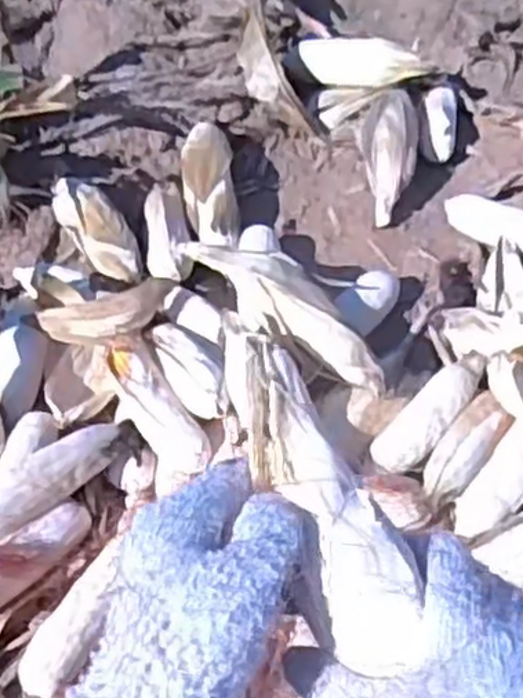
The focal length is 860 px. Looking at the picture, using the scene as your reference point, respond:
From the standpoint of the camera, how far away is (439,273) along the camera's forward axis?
1141mm

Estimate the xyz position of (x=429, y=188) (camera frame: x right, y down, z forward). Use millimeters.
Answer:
(230, -218, 1246)

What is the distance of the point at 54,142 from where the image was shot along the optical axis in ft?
4.270

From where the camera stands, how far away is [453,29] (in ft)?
4.852

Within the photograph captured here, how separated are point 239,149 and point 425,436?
554 mm

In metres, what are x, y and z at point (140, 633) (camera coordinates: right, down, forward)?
(-0.044, 0.103, 0.300)

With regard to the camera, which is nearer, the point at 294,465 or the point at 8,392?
the point at 294,465

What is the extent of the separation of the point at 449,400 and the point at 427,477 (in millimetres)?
93

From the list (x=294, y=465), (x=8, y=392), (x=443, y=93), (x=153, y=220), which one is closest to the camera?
(x=294, y=465)

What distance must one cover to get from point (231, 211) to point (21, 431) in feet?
1.322

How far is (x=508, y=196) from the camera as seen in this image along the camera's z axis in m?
1.216

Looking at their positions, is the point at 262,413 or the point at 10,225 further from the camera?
the point at 10,225

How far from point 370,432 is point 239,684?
63.8 cm

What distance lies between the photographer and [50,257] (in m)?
1.148

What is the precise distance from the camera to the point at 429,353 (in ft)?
3.459

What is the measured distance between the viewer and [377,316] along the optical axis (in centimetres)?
103.2

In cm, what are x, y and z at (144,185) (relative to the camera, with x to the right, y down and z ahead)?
(-16.5, -22.6, 123.5)

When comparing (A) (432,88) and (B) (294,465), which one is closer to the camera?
(B) (294,465)

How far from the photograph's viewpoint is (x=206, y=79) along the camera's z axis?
1363 millimetres

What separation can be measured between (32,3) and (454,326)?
3.172ft

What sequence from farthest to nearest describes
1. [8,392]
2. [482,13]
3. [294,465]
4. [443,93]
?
1. [482,13]
2. [443,93]
3. [8,392]
4. [294,465]

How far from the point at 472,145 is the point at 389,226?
229mm

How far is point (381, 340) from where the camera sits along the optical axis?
3.390 ft
